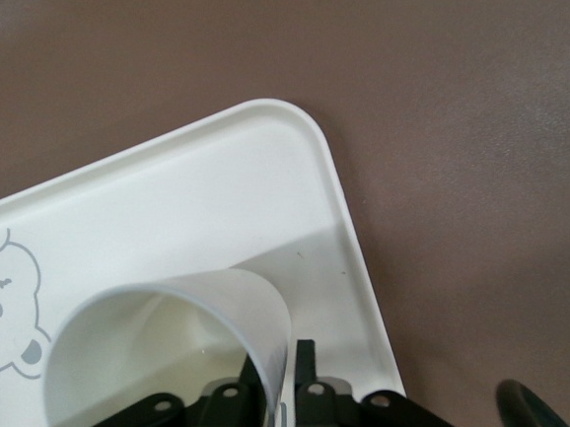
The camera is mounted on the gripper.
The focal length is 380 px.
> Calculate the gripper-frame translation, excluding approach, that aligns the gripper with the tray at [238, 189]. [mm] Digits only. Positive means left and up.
[25, 72]
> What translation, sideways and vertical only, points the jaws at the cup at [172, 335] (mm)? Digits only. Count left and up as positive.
[55, 1]
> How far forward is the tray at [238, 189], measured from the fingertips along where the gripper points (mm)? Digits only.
45
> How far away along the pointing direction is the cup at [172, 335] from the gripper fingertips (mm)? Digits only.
24
